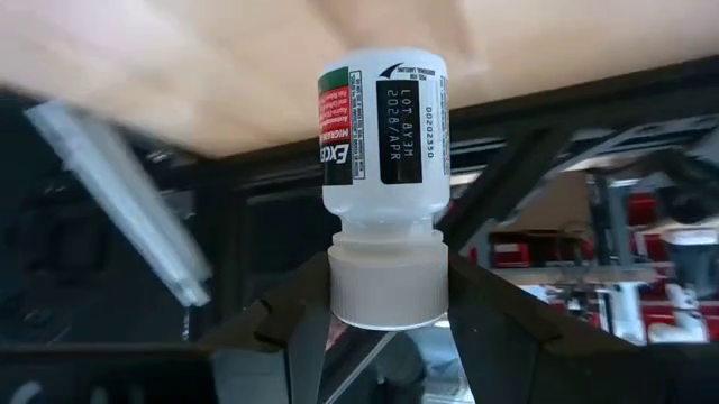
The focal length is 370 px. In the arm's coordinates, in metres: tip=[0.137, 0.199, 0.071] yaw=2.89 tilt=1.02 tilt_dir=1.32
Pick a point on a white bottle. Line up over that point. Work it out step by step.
White bottle: at (383, 89)
Going straight down, the gripper lands at: (389, 12)
Gap right in the image ≈ -0.005 m
Gap up in the image ≈ 0.035 m (as if seen from straight overhead; perspective puts the point's pixel below the landing spot)
Image right, in the arm's axes = (cos(yaw), sin(yaw)) = (cos(2.89), sin(2.89)) = (-0.969, 0.249)
Image up, in the arm's axes = (-sin(yaw), cos(yaw)) = (-0.249, -0.969)
Move = gap right × image right + gap up × image up = -0.005 × (-0.969, 0.249) + 0.035 × (-0.249, -0.969) = (-0.004, -0.035) m
Goal = tip + move = (0.137, 0.199) + (-0.004, -0.035) = (0.133, 0.164) m
Length of the move = √((-0.004)² + (-0.035)²) = 0.035 m
Already lined up (within 0.02 m)? 0.035 ≥ 0.02, so no
